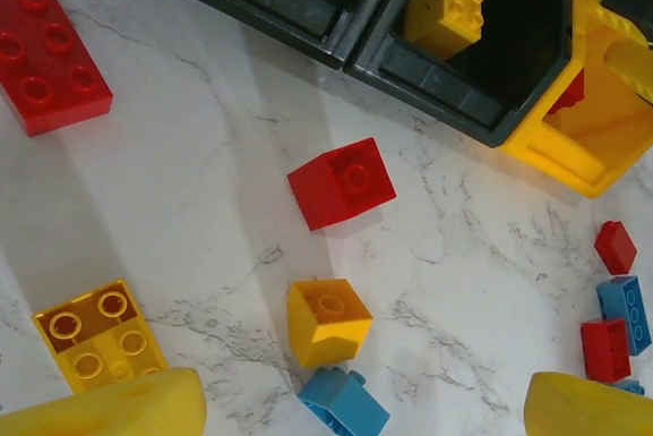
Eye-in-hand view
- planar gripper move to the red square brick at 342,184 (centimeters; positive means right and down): (-1.2, +0.0)
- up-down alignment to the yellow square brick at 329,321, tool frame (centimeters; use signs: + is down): +5.5
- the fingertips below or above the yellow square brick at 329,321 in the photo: below
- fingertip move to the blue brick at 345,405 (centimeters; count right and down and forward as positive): (-0.9, +8.7, +7.4)
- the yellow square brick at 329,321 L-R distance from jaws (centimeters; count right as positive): -1.7
